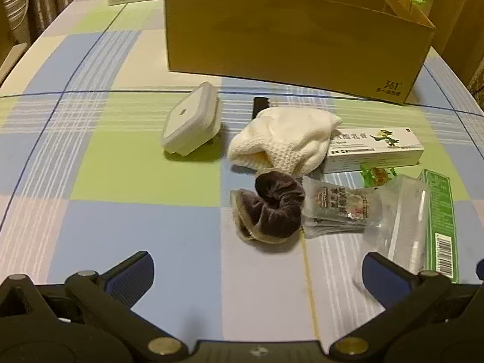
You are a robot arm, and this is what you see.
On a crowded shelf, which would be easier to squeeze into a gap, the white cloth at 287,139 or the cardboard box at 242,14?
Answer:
the white cloth
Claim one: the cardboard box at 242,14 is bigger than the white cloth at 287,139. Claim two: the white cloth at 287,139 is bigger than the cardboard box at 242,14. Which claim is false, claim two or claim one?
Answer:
claim two
